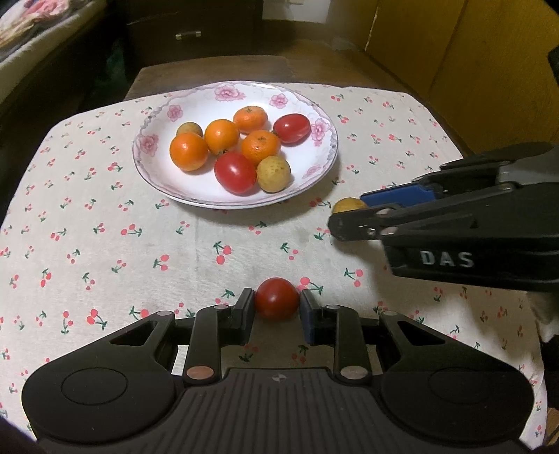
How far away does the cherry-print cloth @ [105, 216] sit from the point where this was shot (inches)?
It's roughly 7.7 in from the lens.
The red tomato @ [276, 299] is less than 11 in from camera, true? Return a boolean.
True
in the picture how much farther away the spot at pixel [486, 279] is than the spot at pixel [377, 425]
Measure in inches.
The spot at pixel [486, 279] sits 0.9 in further back.
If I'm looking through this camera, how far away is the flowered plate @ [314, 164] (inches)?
Around 8.7 in.
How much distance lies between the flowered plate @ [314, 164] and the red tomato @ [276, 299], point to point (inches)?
Around 5.1 in, point to point.
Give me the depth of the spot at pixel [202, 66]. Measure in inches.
Roughly 14.9 in.
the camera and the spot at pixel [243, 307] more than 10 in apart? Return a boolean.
False
